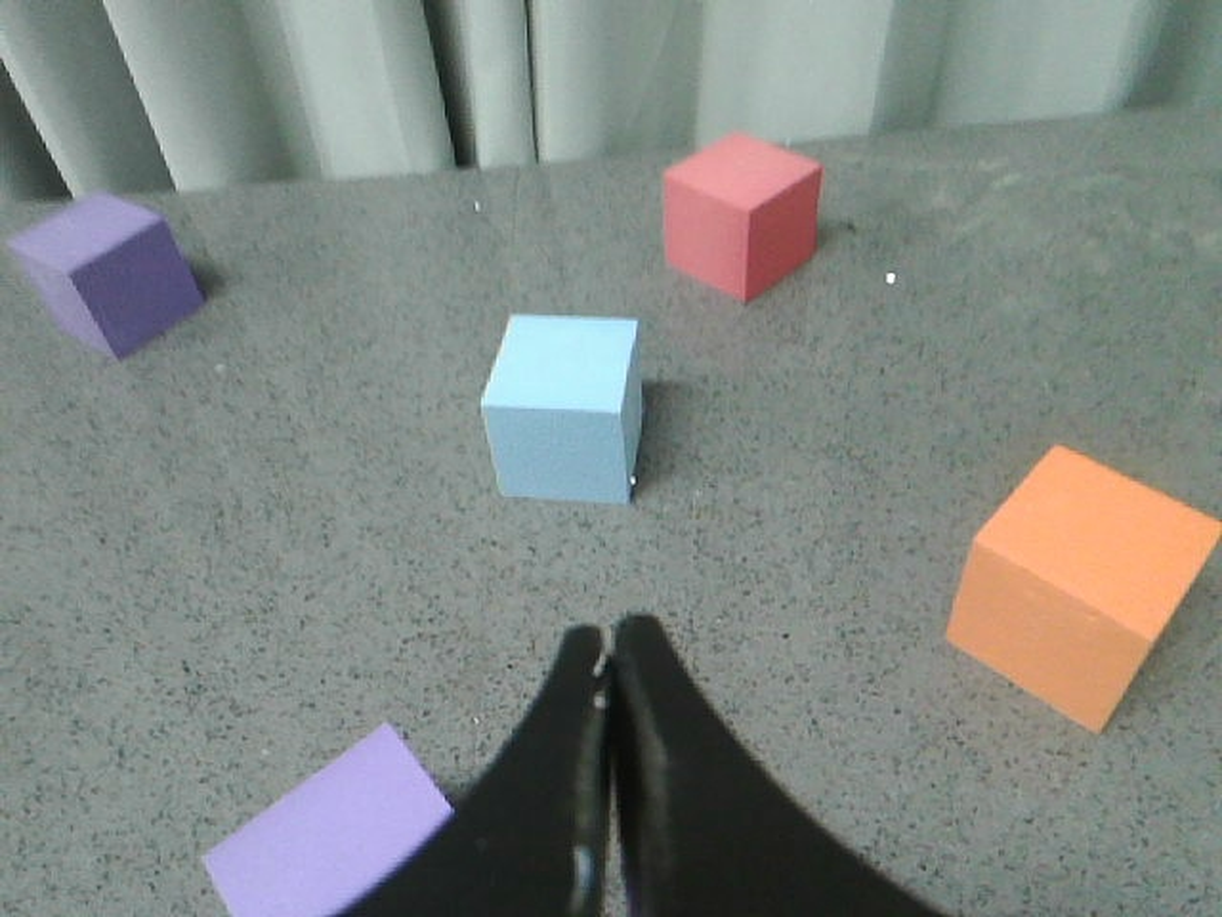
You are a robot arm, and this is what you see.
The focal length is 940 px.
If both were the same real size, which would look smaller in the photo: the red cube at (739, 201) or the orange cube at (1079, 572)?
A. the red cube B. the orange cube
A
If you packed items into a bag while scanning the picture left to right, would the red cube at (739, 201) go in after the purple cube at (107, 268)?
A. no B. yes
B
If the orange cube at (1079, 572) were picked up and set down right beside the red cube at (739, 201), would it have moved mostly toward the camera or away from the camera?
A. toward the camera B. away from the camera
B
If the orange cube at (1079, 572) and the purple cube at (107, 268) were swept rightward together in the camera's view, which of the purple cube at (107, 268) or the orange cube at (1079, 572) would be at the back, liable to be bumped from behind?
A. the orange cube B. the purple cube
B
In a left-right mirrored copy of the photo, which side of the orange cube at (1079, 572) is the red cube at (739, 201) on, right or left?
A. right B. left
A
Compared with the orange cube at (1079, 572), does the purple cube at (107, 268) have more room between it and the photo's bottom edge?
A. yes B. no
A
